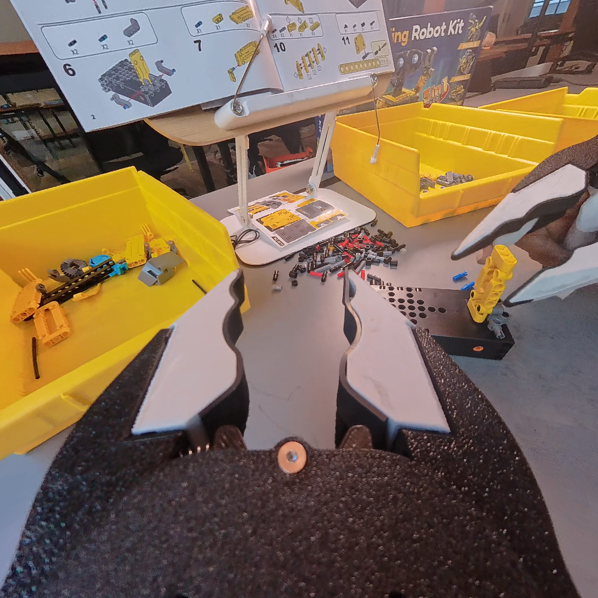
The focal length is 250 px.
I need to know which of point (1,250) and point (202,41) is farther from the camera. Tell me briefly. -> Farther: point (1,250)
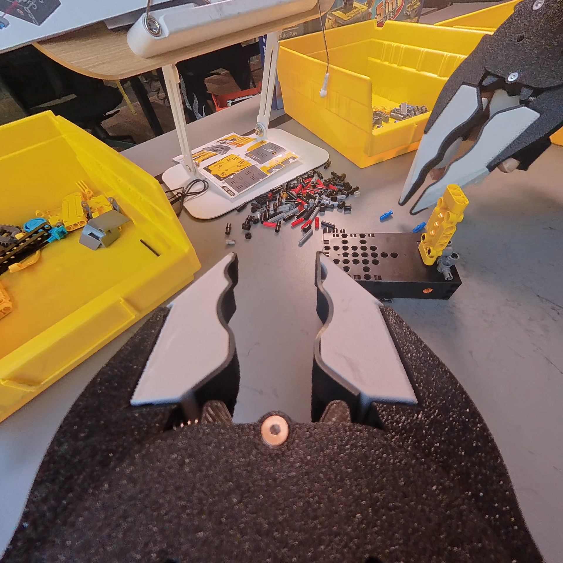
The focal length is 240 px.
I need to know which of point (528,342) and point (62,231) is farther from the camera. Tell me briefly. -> Farther: point (62,231)
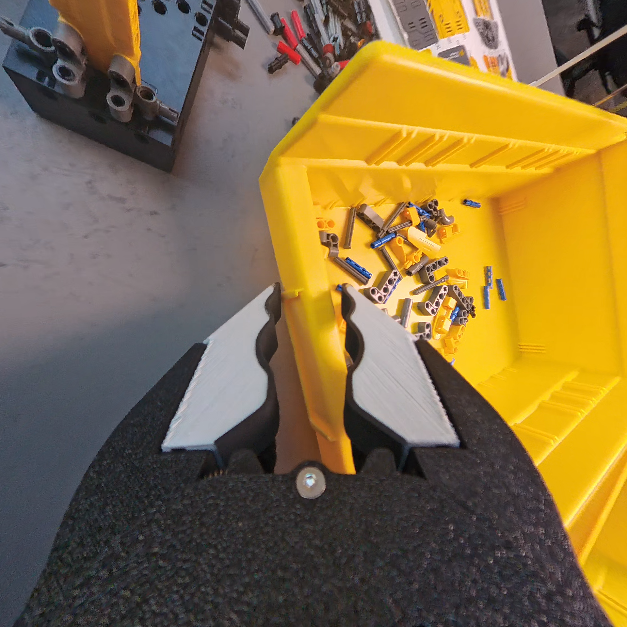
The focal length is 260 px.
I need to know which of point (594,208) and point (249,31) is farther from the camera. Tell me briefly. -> Farther: point (594,208)
